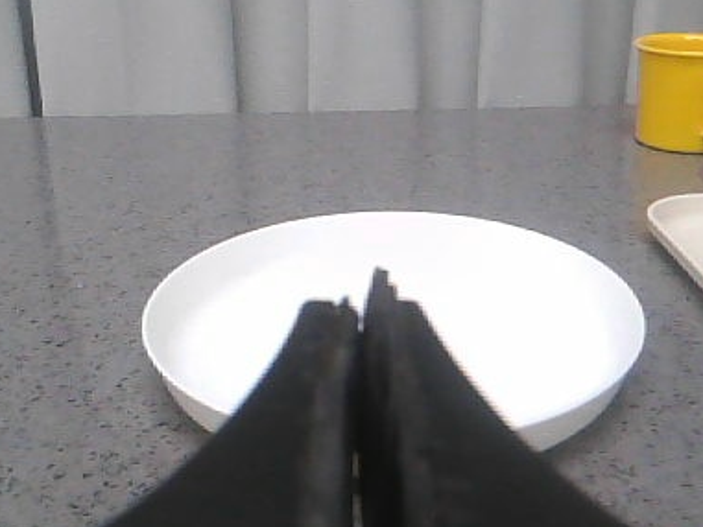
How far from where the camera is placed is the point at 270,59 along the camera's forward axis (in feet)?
2.32

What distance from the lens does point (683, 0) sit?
0.68m

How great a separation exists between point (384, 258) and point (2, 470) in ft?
0.63

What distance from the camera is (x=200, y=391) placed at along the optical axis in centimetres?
31.9

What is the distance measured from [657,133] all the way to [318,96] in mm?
260

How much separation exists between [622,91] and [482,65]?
0.12 m

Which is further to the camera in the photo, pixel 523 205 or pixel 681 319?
pixel 523 205

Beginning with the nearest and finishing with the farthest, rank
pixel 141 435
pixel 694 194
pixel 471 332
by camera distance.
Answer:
1. pixel 141 435
2. pixel 471 332
3. pixel 694 194

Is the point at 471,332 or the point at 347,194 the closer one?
the point at 471,332

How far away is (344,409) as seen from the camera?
0.307ft

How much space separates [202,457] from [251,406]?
12mm

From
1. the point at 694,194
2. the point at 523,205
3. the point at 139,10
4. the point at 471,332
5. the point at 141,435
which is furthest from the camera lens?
the point at 139,10

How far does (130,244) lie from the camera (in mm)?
466

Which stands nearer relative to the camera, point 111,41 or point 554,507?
point 554,507

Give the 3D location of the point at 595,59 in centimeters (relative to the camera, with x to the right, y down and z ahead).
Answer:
(19.7, -16.4, 71.6)

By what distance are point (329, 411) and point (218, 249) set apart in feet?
1.04

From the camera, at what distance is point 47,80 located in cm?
69.4

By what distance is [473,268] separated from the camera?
1.357 ft

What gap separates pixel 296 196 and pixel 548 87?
28.0 cm

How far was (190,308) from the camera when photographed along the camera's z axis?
370 millimetres

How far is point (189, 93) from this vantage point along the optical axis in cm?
70.2

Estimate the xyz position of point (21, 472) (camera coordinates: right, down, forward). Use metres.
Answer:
(-0.102, 0.064, 0.292)

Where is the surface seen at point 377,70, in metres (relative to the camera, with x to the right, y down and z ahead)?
(0.020, -0.152, 0.701)
